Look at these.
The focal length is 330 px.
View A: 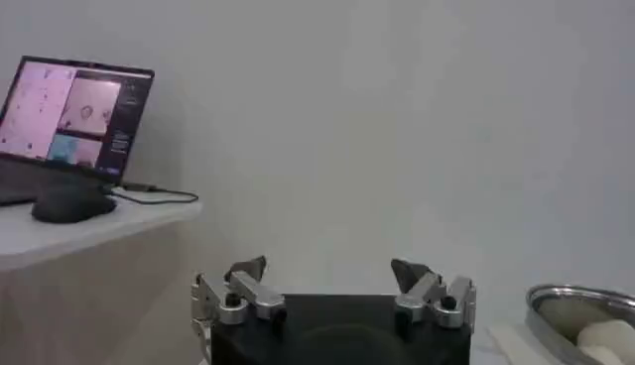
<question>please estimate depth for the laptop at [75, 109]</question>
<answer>Looks like 28.9in.</answer>
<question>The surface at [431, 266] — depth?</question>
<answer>Around 25.9in.</answer>
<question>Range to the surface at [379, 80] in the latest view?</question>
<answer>25.7in.</answer>
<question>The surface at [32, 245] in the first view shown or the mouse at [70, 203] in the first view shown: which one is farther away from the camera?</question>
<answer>The mouse at [70, 203] in the first view shown is the more distant one.</answer>
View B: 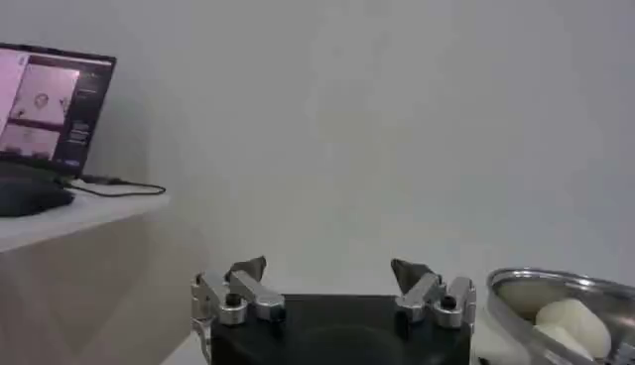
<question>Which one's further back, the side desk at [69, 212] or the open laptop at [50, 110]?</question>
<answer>Probably the open laptop.</answer>
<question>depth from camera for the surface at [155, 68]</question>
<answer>Somewhere near 29.2in.</answer>
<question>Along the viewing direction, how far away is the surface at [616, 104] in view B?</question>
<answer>Looks like 21.9in.</answer>
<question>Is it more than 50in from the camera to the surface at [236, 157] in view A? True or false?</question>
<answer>false</answer>
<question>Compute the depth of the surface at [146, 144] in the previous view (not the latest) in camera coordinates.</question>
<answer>It's about 32.3in away.</answer>
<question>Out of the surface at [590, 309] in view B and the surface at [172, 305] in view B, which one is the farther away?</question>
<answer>Looks like the surface at [172, 305] in view B.</answer>
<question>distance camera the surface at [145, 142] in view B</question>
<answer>I'd estimate 30.1in.</answer>
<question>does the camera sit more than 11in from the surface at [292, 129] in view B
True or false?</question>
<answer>true</answer>
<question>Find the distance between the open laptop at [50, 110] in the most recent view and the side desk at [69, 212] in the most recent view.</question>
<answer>Roughly 13.8in.</answer>
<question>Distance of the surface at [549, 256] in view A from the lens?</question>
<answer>About 23.5in from the camera.</answer>
